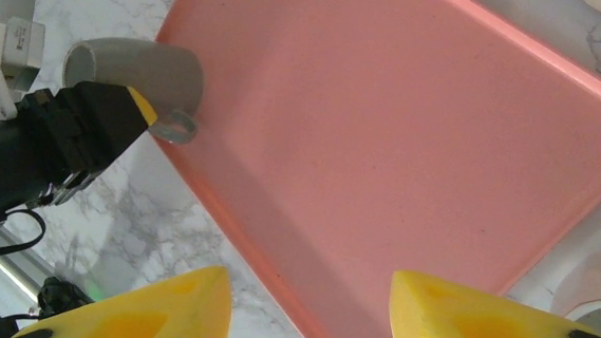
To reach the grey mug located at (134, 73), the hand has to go left.
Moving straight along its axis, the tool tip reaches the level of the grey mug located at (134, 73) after 0.27m.
